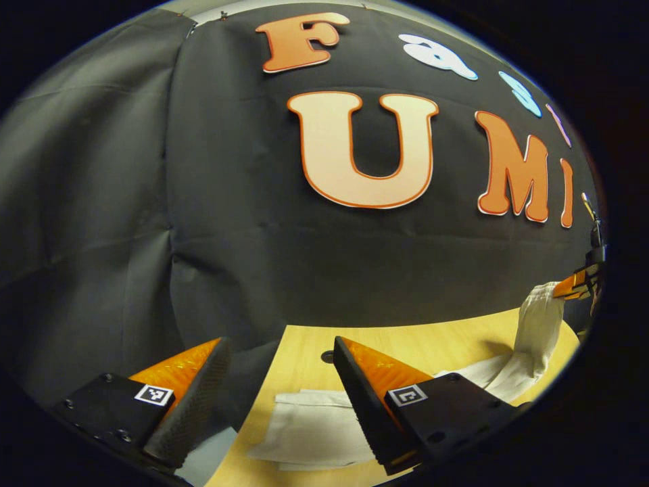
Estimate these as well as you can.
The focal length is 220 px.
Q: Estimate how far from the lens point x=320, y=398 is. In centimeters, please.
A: 32.1 cm.
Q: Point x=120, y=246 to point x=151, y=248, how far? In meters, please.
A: 0.076 m.
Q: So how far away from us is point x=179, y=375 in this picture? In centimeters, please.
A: 7.2 cm.
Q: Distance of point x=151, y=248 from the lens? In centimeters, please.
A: 35.3 cm.
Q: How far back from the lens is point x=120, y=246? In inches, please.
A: 11.1 in.
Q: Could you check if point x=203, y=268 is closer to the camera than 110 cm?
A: Yes.
